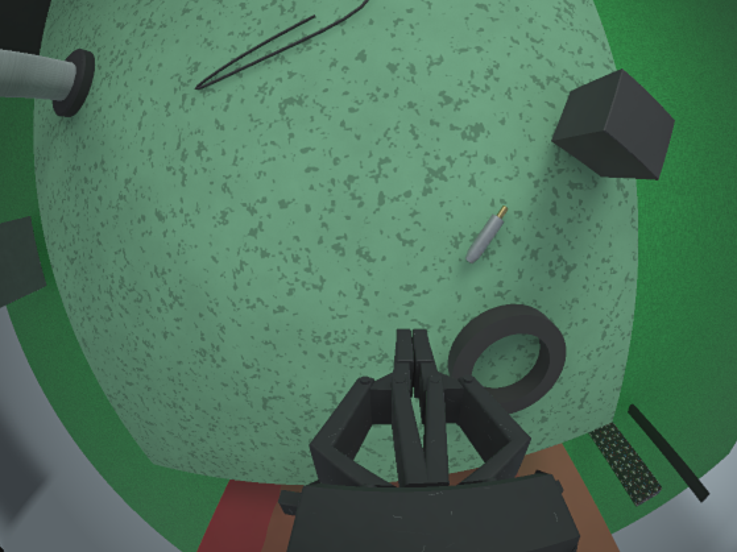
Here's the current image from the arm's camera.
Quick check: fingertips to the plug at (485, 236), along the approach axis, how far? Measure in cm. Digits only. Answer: 6.6
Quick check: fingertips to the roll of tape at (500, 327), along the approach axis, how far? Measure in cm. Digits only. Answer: 5.3
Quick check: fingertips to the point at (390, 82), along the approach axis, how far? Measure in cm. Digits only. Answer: 7.8
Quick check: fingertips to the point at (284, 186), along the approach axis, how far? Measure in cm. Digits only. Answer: 7.7
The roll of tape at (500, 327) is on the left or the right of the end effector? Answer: right
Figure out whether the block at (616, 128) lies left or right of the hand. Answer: right
